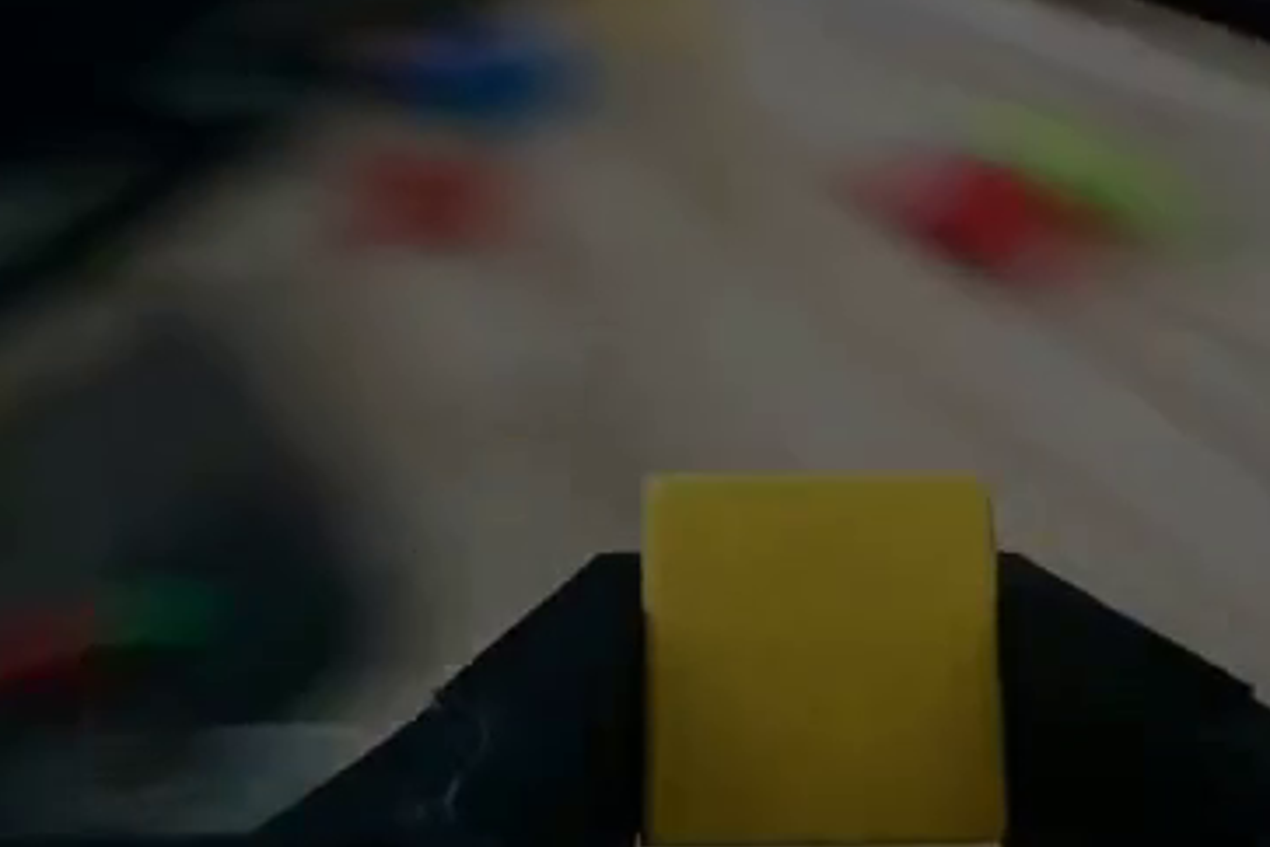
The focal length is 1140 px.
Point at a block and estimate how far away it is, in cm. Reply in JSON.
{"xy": [816, 575], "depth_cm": 9.4}
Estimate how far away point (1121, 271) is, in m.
0.339
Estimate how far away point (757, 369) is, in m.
0.374
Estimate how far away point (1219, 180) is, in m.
0.350
